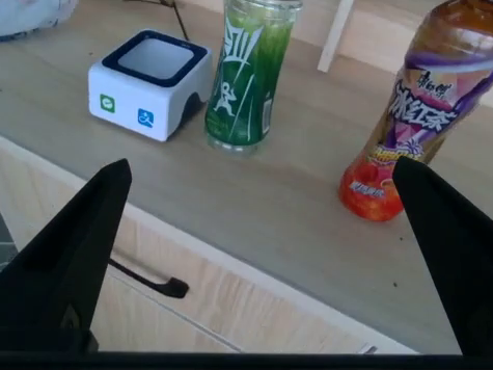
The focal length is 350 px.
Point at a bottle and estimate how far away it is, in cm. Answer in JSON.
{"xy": [467, 38], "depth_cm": 21.5}
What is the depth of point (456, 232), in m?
0.09
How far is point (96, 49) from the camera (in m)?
0.49
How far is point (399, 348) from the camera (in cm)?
25.4
